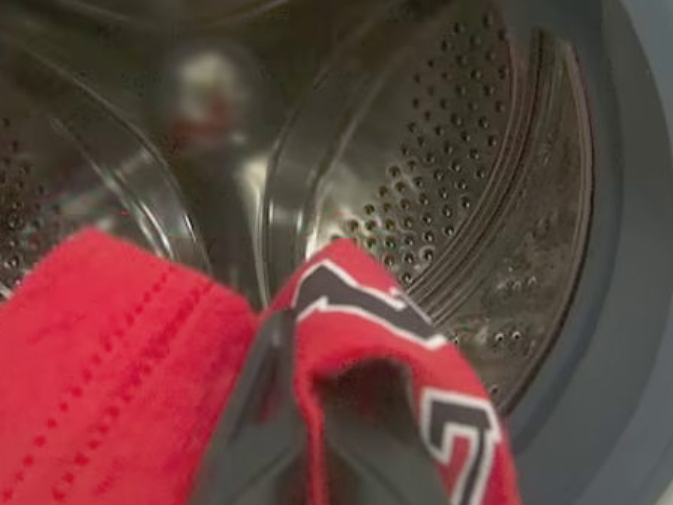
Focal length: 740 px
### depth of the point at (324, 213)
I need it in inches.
19.8 in

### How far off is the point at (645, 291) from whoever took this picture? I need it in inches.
8.8 in

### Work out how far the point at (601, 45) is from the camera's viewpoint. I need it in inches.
8.0 in

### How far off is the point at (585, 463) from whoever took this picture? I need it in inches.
9.7 in

